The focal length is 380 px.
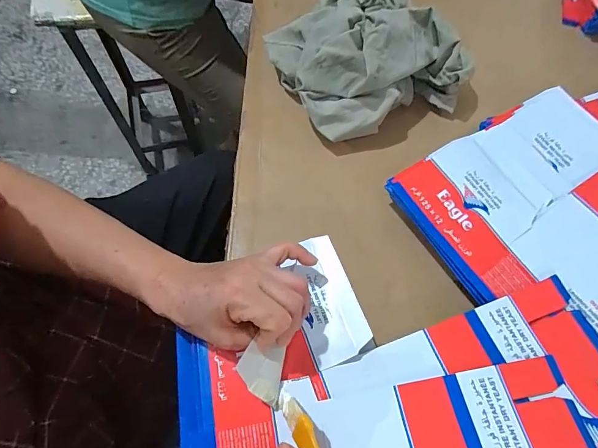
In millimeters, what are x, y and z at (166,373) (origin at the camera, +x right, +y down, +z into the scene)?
(-153, 174, 430)

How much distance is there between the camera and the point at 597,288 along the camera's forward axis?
1.131 ft

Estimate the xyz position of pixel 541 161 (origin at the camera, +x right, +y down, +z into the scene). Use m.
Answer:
(0.264, -0.067, 0.410)

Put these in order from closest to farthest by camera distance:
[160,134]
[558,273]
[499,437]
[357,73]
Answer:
1. [499,437]
2. [558,273]
3. [357,73]
4. [160,134]

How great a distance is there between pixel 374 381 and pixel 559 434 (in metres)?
0.145

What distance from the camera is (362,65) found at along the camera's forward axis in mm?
404

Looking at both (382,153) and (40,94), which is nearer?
(382,153)

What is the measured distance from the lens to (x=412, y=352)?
31.0cm

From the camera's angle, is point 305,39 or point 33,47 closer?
point 305,39

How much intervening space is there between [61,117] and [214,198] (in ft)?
3.853

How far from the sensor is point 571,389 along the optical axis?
11.70 inches

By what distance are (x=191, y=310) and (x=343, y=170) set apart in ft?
0.794

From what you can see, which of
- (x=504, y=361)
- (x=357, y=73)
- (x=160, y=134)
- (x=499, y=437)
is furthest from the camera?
(x=160, y=134)

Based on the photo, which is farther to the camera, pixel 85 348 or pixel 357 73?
pixel 357 73

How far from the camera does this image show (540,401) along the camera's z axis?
29.1cm

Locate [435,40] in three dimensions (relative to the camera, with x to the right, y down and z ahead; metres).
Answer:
(0.156, -0.207, 0.441)

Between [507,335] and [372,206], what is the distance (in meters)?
0.179

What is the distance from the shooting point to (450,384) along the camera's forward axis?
29.6 centimetres

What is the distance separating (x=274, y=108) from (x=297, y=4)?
194mm

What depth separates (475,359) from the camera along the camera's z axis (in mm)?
307

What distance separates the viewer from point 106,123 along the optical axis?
132.4 cm

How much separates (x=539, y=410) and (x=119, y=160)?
4.337ft

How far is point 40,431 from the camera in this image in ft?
1.065
